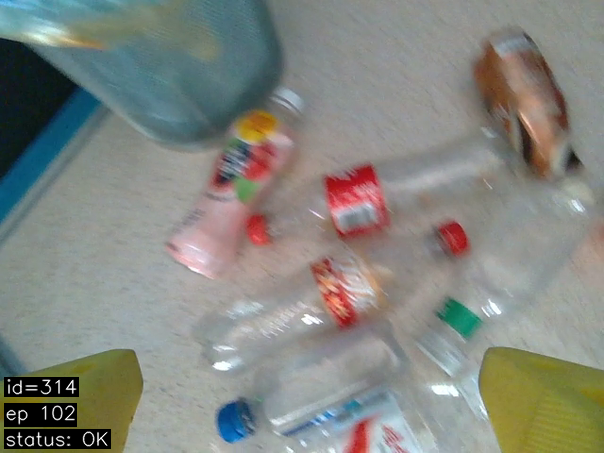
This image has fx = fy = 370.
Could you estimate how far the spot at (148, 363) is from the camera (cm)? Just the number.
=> 37.4
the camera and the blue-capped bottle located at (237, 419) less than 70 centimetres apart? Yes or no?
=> yes
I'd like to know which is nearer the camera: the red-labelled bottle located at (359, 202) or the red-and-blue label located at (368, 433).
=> red-and-blue label
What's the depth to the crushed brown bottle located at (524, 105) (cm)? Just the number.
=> 31.3
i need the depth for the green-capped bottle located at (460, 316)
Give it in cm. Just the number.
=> 27.8
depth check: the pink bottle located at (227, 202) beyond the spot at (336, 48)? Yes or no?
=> no
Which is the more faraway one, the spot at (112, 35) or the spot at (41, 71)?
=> spot at (41, 71)
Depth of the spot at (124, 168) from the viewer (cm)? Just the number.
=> 47.1
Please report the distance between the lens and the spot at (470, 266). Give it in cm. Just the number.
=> 28.9
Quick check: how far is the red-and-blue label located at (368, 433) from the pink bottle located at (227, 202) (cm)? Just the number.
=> 22.4
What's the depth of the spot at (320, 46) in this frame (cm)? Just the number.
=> 45.7
